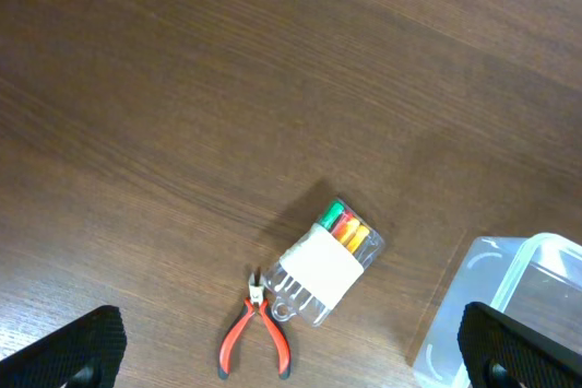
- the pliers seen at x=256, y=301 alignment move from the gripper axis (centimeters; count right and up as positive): -4, -17
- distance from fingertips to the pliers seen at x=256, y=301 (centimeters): 27
